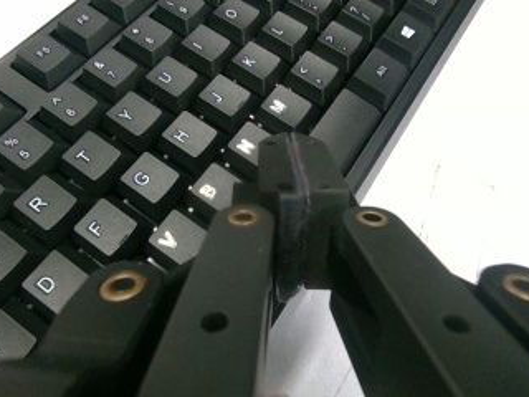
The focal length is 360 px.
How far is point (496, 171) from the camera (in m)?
0.140
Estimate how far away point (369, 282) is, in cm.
6.6
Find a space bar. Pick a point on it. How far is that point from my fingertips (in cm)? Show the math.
Where the fingertips would meet: pixel (278, 182), depth ≈ 10.8 cm
Space bar: pixel (347, 116), depth ≈ 12.3 cm
Forward = object depth − fingertip depth = 12.3 − 10.8 = 1.5 cm
Right of the fingertips ≈ 2.4 cm
Down from the fingertips ≈ -2.3 cm
Total distance = √(forward² + right² + down²) = √(1.5² + 2.4² + (-2.3)²) = 3.6 cm
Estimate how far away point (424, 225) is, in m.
0.130
